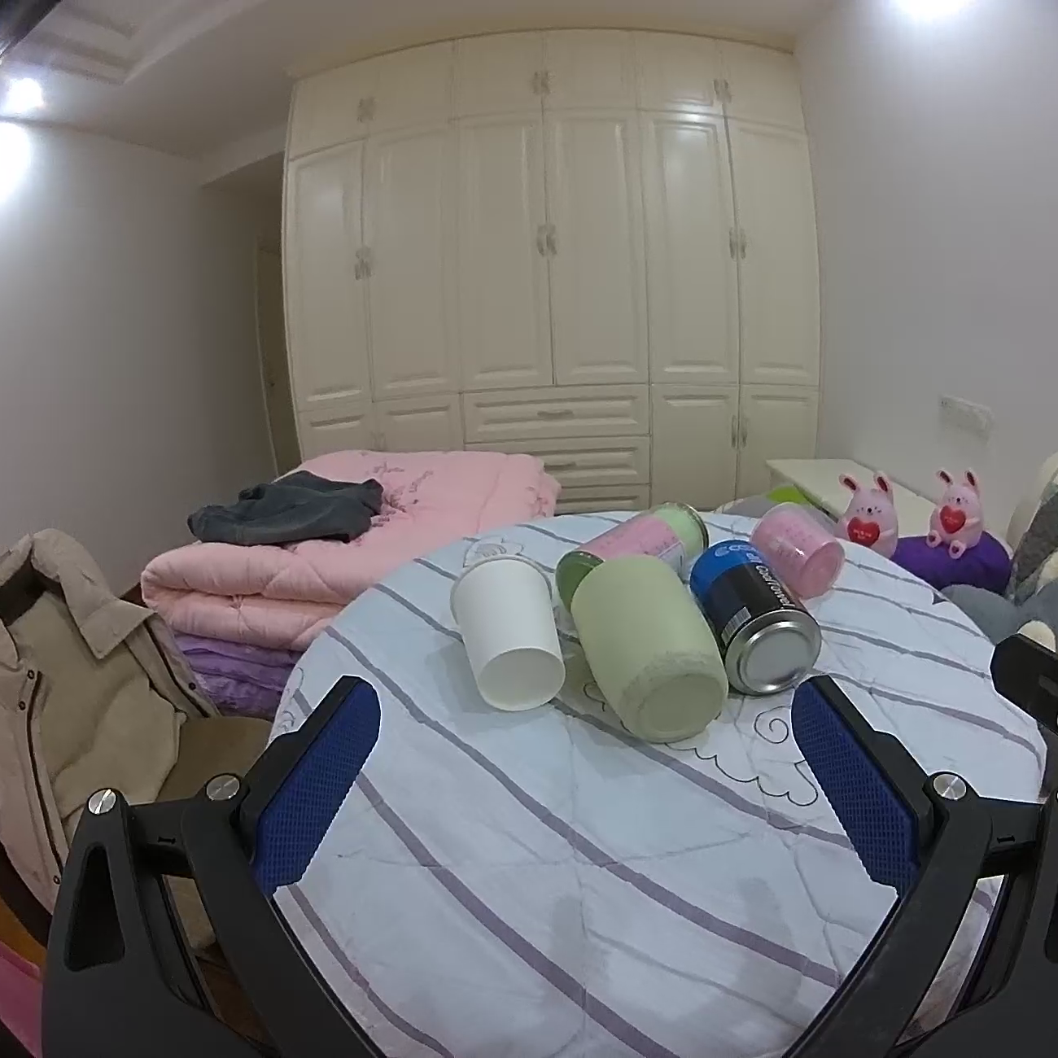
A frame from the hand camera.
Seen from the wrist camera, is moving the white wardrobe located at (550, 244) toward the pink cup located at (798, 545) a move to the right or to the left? right
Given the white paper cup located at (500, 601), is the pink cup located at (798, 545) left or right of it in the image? right
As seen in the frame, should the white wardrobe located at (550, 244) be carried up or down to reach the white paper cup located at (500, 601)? down
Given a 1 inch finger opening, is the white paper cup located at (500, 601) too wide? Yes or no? Yes
